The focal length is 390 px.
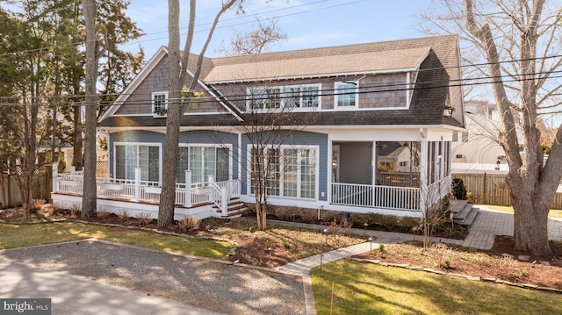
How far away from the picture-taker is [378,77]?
1568 centimetres

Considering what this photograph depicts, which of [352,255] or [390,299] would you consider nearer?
[390,299]

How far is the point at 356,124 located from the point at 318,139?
1.85 meters

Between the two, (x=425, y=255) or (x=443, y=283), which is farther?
(x=425, y=255)

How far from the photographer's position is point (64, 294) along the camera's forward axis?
792 cm

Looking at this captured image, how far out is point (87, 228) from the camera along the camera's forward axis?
47.5ft

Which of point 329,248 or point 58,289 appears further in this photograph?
point 329,248

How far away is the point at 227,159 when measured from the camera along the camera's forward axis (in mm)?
17672

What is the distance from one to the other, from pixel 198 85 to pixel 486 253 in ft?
44.7

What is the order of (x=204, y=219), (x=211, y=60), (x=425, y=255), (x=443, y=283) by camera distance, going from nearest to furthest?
(x=443, y=283) < (x=425, y=255) < (x=204, y=219) < (x=211, y=60)

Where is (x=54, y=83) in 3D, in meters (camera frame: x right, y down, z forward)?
(-12.47, -4.05, 21.39)

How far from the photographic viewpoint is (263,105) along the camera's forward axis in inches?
595

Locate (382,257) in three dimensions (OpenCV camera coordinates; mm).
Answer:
(2744, 2708, 10531)

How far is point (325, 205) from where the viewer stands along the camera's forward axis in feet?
51.6

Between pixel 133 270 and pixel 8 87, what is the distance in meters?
12.8

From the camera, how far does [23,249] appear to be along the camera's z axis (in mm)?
11492

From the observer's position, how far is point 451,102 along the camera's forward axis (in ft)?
60.3

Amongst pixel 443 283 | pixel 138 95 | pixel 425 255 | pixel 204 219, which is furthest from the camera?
pixel 138 95

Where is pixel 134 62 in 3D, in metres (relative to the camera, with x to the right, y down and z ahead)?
(-9.30, -6.03, 24.77)

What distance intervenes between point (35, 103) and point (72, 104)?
7.77 ft

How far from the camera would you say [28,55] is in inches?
674

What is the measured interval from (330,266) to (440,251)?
123 inches

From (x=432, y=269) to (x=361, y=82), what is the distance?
28.5ft
